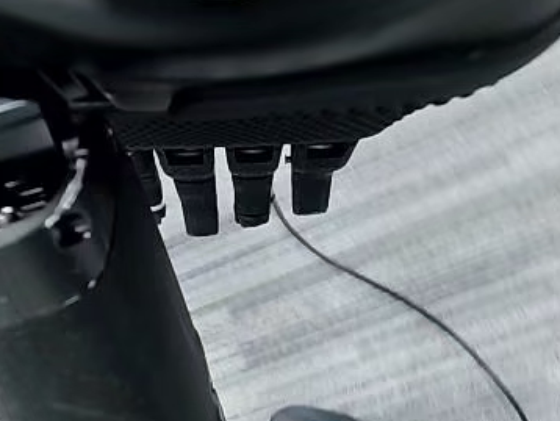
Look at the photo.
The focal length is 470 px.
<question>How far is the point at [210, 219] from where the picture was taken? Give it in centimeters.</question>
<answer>Depth: 16.4 centimeters.</answer>
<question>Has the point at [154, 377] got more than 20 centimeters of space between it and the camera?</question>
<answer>No.</answer>
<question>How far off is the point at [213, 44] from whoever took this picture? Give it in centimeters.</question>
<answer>5.4 centimeters, roughly.</answer>
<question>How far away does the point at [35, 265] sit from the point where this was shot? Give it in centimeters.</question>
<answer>I'd estimate 5.9 centimeters.</answer>
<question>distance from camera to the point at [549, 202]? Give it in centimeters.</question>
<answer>Its depth is about 61.9 centimeters.</answer>
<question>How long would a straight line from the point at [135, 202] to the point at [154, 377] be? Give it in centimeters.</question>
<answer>Around 3.2 centimeters.</answer>
